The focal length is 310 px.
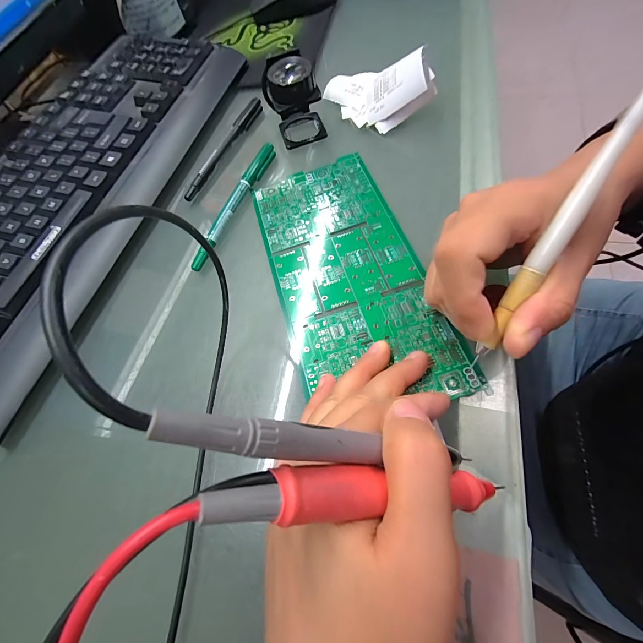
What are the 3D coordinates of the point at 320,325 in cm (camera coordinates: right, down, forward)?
(-0.1, 0.2, 20.2)

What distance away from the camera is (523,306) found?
5.30 inches

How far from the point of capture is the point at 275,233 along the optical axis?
24.4 cm

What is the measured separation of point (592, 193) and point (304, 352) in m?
0.157

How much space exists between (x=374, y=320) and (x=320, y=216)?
0.102 meters

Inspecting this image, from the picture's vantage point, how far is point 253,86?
352 millimetres

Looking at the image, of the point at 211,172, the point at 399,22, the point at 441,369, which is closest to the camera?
the point at 441,369

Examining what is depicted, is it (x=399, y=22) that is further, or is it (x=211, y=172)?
(x=399, y=22)

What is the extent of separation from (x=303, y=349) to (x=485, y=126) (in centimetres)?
24.6

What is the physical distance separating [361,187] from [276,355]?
15.5 centimetres

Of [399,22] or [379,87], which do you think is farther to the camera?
[399,22]

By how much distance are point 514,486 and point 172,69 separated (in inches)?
18.36

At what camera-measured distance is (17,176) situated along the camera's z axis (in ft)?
0.877

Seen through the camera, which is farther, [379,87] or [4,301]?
[379,87]

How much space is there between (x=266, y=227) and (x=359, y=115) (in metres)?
0.149

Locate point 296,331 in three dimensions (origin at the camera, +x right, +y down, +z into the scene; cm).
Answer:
(-1.7, 0.7, 20.3)

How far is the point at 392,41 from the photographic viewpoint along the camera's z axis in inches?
17.14

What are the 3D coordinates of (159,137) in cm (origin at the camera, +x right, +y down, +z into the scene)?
(-15.7, -17.9, 29.8)

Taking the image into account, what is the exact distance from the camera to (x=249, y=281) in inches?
8.95

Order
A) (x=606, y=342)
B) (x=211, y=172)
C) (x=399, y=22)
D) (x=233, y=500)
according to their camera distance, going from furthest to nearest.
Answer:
1. (x=399, y=22)
2. (x=606, y=342)
3. (x=211, y=172)
4. (x=233, y=500)

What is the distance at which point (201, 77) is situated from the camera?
33.5 cm

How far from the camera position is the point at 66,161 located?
272 millimetres

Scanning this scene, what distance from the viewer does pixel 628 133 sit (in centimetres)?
11.9
